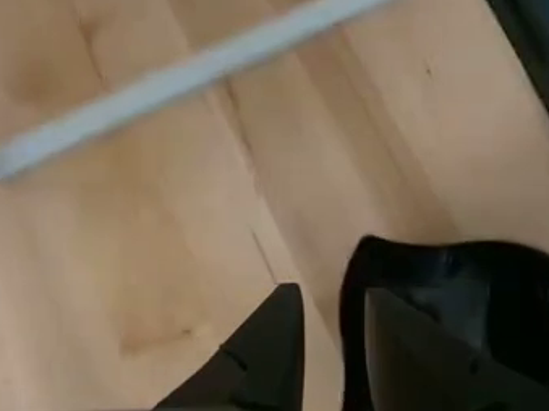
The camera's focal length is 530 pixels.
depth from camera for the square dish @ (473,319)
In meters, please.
0.217
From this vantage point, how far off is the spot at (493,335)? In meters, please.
0.215
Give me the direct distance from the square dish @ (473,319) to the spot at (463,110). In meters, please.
0.100
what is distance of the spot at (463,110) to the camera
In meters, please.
0.251
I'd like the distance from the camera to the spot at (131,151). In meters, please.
0.254
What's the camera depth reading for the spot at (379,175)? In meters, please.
0.248
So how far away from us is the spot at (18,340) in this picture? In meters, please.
0.243
